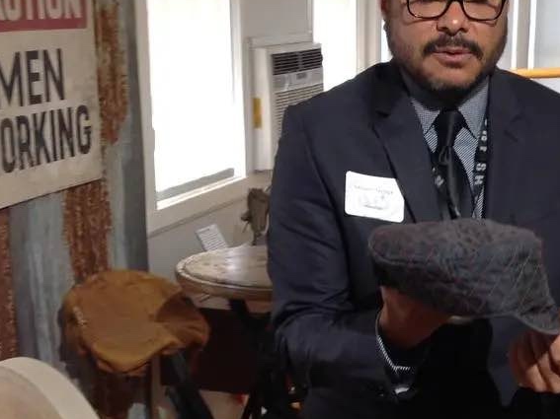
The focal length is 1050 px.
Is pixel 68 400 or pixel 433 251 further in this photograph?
pixel 68 400

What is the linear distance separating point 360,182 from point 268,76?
264 cm

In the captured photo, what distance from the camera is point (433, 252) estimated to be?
975 mm

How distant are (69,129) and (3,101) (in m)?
0.28

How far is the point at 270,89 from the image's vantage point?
12.6 ft

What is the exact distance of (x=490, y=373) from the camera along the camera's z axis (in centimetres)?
124

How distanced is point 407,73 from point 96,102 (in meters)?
1.68

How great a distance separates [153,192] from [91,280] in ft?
1.65

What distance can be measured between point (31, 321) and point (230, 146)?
1381 mm

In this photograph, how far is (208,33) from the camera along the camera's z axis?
3.64 meters

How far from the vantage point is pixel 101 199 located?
2.89 meters

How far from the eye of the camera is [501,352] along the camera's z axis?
1.24 meters

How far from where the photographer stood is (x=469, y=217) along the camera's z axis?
4.02 ft

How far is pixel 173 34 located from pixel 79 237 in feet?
3.08

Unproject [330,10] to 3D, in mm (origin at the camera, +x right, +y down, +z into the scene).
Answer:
(225, -870, 4695)

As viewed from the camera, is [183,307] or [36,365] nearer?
[36,365]

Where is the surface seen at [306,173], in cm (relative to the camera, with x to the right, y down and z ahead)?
(3, -4, 125)

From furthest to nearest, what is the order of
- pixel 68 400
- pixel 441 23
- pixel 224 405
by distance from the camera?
1. pixel 224 405
2. pixel 68 400
3. pixel 441 23

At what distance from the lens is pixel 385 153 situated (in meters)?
1.24

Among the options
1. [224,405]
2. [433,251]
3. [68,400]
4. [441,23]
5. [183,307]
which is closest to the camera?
[433,251]

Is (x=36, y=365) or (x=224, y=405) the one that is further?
(x=224, y=405)

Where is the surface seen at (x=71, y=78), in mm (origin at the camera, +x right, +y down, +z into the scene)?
(-508, -320, 2707)

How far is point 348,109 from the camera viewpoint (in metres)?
1.28
